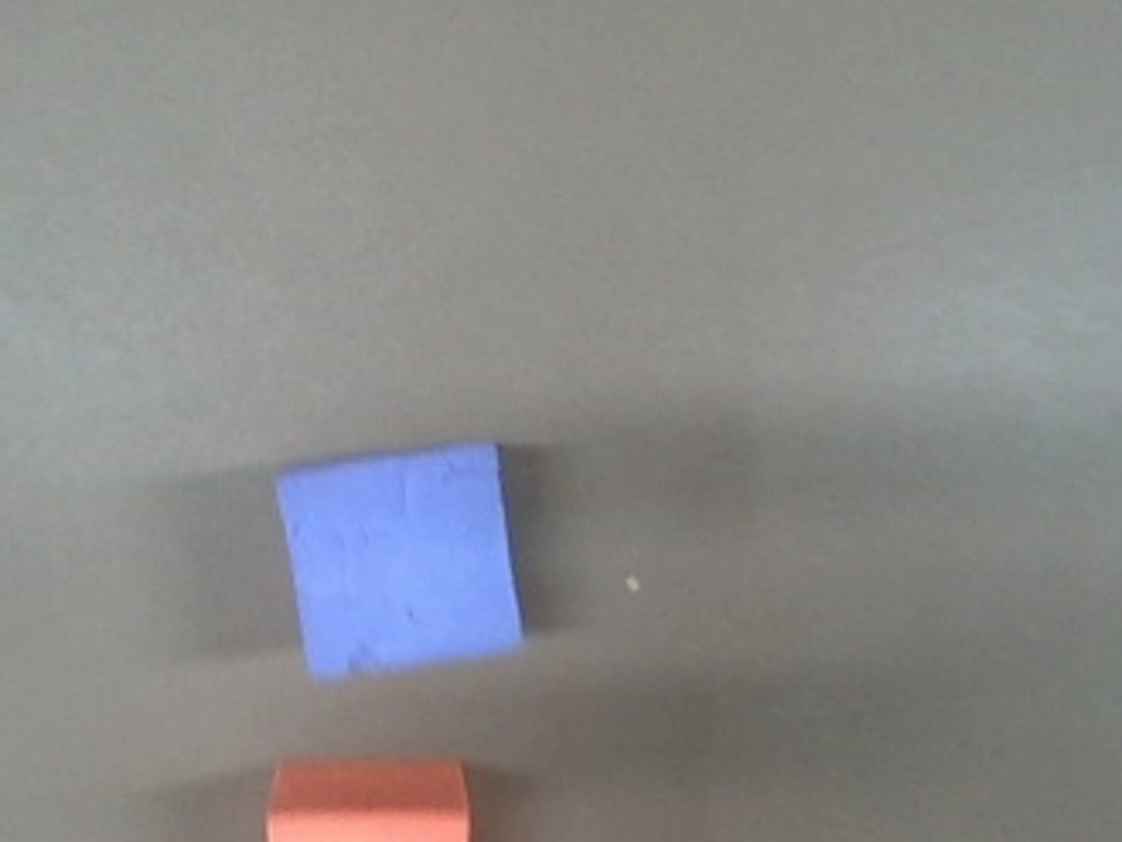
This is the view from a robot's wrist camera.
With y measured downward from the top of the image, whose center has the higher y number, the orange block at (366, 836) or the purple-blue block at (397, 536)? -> the orange block
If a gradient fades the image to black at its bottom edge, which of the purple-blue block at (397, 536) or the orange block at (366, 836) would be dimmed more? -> the orange block
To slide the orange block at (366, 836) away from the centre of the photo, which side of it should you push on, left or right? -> right
